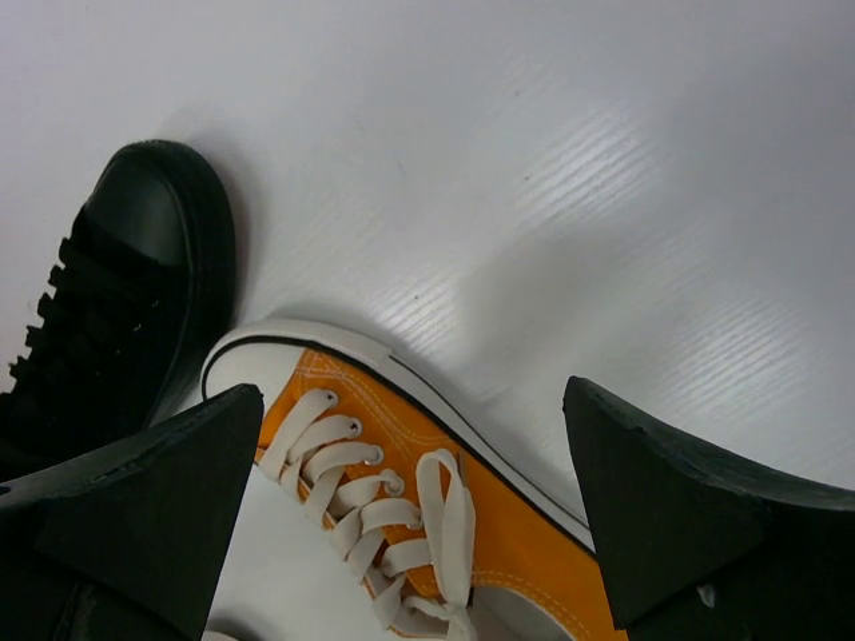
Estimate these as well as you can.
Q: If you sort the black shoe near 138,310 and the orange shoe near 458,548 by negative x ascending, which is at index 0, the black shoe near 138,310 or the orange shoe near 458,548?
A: The orange shoe.
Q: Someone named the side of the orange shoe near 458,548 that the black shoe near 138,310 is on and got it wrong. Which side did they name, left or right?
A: Right.
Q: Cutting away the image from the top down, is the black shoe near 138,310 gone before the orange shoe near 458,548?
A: Yes.
